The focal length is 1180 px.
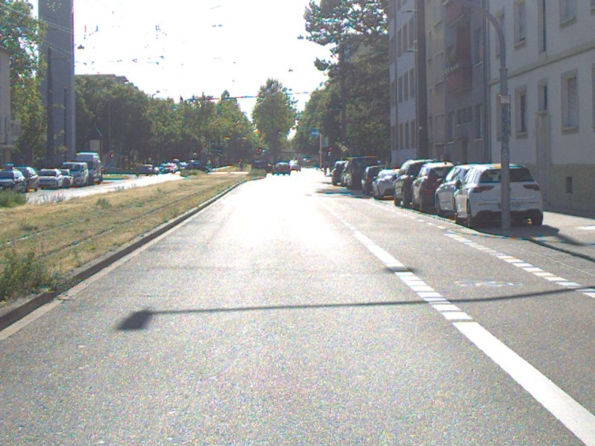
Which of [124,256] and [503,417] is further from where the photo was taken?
[124,256]

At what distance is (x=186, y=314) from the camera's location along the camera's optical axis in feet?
40.5

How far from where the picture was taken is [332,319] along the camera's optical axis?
38.0 feet

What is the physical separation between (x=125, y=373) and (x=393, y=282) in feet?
23.3

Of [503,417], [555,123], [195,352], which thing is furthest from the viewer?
[555,123]

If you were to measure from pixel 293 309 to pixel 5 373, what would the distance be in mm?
4347

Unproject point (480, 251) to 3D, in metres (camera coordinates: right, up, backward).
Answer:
(3.13, -0.47, -20.28)

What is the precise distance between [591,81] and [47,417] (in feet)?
93.3

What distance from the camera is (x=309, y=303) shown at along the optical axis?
42.6ft

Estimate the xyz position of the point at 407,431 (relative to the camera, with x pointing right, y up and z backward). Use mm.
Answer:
(640, -1155, -6949)

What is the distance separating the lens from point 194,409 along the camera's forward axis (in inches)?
299

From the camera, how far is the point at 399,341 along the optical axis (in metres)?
10.3

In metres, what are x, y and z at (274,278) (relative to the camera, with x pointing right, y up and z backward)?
(-0.30, -0.71, -15.90)

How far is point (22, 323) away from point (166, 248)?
1007cm

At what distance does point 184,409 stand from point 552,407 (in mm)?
2324

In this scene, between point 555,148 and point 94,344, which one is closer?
point 94,344

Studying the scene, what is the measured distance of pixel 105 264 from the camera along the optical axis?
1769 centimetres

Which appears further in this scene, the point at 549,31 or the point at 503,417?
the point at 549,31

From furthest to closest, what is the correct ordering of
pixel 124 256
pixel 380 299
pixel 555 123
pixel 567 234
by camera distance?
1. pixel 555 123
2. pixel 567 234
3. pixel 124 256
4. pixel 380 299

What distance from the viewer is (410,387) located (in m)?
8.21

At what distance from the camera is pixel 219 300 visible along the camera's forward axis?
13302mm

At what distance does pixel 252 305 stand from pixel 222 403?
5.27m

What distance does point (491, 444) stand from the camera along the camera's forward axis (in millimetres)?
6503
